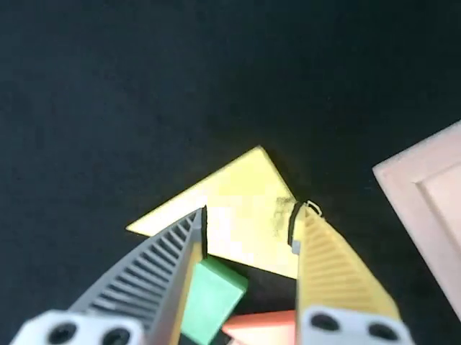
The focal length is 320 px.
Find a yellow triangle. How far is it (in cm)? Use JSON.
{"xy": [243, 194], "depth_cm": 12.6}
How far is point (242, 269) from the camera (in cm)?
13.6
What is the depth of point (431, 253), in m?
0.12
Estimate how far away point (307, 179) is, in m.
0.13
